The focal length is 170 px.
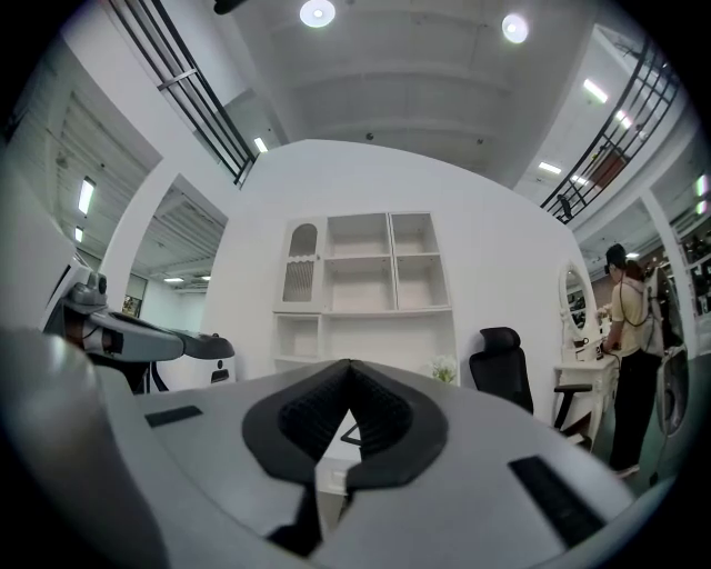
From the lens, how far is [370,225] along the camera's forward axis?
1.144m

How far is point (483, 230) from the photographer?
115.0 centimetres

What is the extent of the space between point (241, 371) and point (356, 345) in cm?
92.3

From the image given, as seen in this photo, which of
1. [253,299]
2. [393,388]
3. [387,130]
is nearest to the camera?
[393,388]

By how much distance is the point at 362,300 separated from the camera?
44.27 inches

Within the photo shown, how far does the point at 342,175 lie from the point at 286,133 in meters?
3.261

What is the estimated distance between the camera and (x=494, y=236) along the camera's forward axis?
1122 millimetres

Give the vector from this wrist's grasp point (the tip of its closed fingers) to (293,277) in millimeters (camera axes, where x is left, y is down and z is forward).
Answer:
(351, -75, 871)

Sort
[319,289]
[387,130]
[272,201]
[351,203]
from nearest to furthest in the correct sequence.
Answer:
[319,289] < [351,203] < [272,201] < [387,130]

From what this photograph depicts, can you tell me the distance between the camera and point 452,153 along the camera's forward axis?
354.9cm

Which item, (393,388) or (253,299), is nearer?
(393,388)

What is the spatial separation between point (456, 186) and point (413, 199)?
503 millimetres

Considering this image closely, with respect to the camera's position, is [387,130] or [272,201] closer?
[272,201]

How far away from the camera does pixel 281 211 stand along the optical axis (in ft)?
4.961

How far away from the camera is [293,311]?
2.936 ft

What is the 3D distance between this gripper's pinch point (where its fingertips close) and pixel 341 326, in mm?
1019

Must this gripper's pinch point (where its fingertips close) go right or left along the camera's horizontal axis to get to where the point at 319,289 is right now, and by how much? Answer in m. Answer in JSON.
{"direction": "left", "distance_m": 0.181}

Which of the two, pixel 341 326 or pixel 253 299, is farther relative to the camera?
pixel 253 299

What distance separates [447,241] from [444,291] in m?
0.524

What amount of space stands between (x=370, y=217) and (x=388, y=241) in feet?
0.735

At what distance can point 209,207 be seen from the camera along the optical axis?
1515 millimetres

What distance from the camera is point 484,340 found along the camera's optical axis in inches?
33.15

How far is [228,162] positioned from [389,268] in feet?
8.850

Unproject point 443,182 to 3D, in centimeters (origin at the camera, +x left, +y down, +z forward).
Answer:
(-87.0, -94.5, 137.0)

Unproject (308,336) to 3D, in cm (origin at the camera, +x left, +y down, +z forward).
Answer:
(30.8, 37.8, 109.6)

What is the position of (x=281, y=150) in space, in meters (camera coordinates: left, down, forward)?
(1.067, -1.940, 2.018)

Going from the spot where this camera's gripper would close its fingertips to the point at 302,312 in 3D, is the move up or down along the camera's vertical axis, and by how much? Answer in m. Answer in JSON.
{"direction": "down", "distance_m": 0.122}
